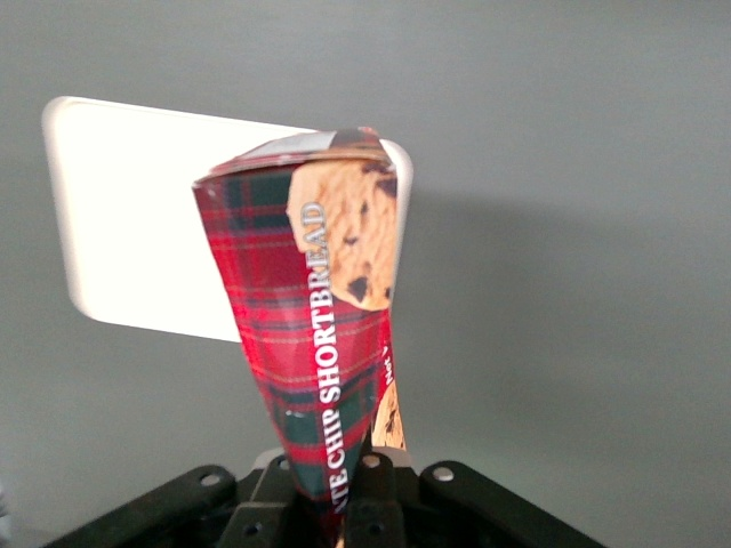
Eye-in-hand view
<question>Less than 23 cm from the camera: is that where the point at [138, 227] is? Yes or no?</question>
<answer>No.</answer>
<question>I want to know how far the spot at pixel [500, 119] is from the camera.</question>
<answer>~39.5 cm.</answer>
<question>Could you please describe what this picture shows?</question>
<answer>A black gripper is holding a red and green tartan package of chip shortbread, with a bright white rounded rectangle behind it on a plain grey surface.</answer>
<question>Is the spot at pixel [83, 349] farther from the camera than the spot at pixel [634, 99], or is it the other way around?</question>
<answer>The spot at pixel [83, 349].</answer>
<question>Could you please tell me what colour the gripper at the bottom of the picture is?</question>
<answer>Mostly black</answer>
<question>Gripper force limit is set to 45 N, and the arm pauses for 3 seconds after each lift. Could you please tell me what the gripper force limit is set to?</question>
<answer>45 N</answer>
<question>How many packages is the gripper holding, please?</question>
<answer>The gripper is holding one package.</answer>
